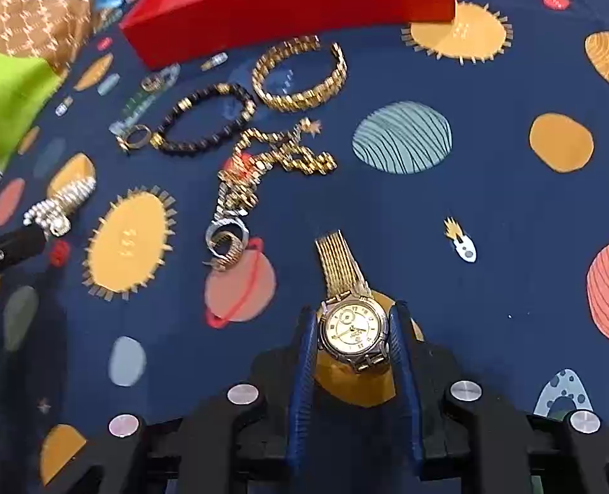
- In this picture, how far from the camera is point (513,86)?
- 7.1 inches.
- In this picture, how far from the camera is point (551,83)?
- 6.8 inches.
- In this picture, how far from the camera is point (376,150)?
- 7.4 inches.
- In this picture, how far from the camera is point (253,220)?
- 7.6 inches.
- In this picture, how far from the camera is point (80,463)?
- 2.1 inches.
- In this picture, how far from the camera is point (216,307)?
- 7.0 inches.
